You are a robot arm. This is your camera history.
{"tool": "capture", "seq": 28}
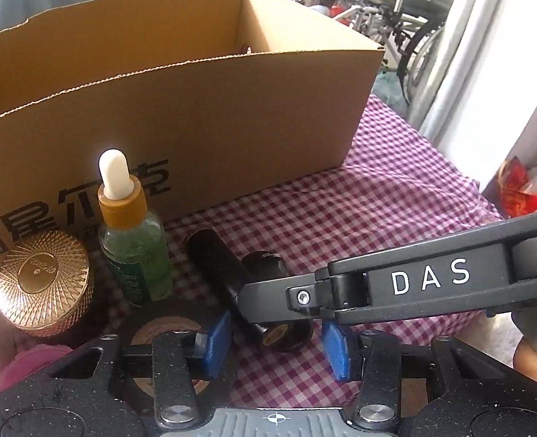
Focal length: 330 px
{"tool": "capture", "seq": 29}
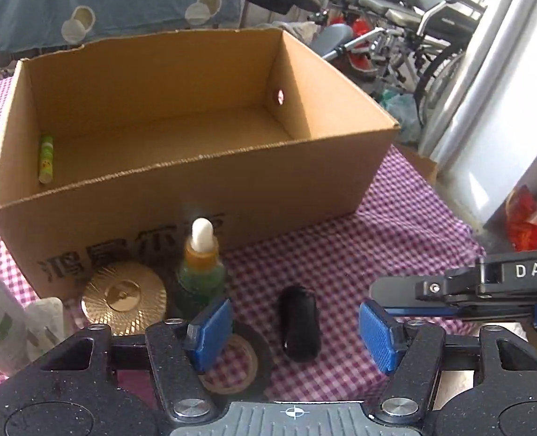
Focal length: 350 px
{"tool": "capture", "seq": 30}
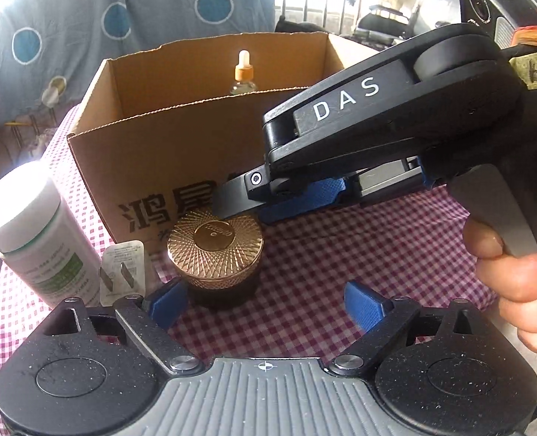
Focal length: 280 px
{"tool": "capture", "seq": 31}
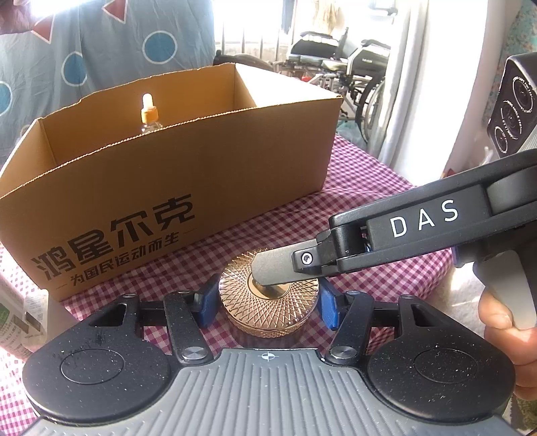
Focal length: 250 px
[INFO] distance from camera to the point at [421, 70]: 748 millimetres
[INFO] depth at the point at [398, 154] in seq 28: 295 millimetres
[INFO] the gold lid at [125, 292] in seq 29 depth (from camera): 193 millimetres
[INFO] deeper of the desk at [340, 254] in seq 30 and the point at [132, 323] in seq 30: the desk at [340, 254] in seq 30
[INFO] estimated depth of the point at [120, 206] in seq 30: 148 millimetres
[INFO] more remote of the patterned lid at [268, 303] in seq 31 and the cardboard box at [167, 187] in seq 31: the cardboard box
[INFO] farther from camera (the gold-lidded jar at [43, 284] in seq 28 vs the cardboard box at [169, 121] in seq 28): the cardboard box
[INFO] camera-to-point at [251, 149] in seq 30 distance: 162 millimetres
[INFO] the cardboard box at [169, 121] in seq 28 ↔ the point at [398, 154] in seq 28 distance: 221 millimetres
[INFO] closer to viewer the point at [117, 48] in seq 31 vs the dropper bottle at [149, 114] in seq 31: the dropper bottle at [149, 114] in seq 31
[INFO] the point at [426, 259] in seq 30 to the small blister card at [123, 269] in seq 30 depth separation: 76 millimetres
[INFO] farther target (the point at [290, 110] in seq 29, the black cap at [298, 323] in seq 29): the point at [290, 110] in seq 29
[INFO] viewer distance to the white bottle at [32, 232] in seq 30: 87 millimetres
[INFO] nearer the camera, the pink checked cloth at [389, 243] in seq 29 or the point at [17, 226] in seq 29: the point at [17, 226] in seq 29
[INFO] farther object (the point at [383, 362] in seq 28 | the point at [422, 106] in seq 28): the point at [422, 106] in seq 28
